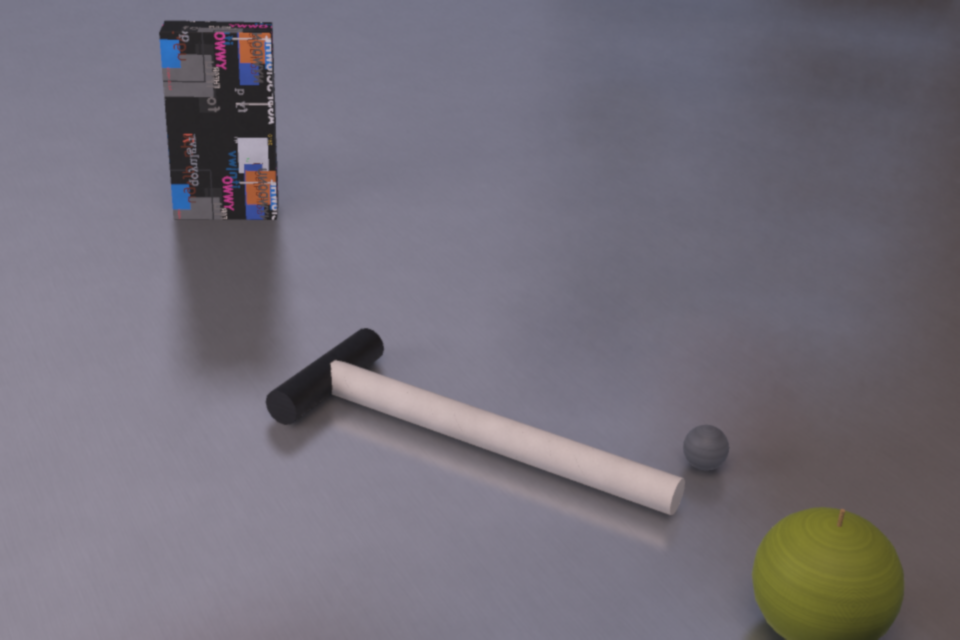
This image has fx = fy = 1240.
The estimated depth of the box seen at (220, 119) from the camera is 1128 mm.
Comparing the ball seen at (706, 447) with the spot at pixel (81, 21), the object at greater depth is the spot at pixel (81, 21).
The hammer seen at (466, 423) has a depth from the camera of 846 mm.
The distance of the spot at pixel (405, 76) from the ball seen at (706, 447) is about 903 mm.
The depth of the spot at pixel (587, 466) is 808 mm.
The real-world distance between the spot at pixel (175, 66) and the hammer seen at (466, 423) is approximately 470 mm.
As far as I can tell, the spot at pixel (102, 319) is 994 mm from the camera.
Between the spot at pixel (544, 581) and the spot at pixel (535, 316), the one that lies farther from the camera is the spot at pixel (535, 316).
